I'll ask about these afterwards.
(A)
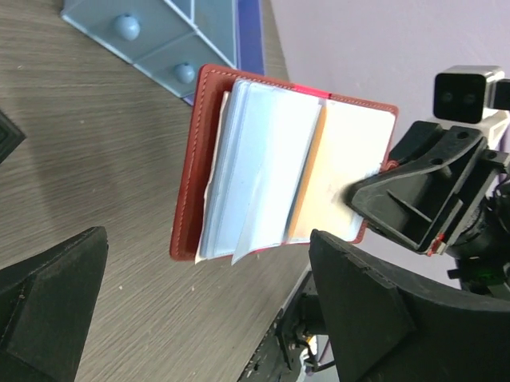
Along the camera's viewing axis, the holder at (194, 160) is 17.1 cm out.
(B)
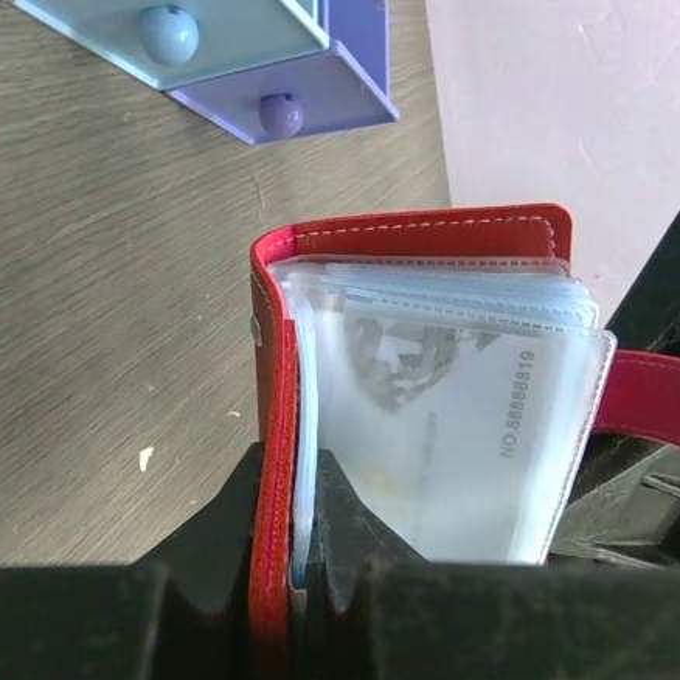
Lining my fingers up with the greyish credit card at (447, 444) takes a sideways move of 3.3 cm to the right.
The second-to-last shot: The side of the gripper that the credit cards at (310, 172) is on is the right.
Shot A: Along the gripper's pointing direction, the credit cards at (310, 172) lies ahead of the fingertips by 6.2 cm.
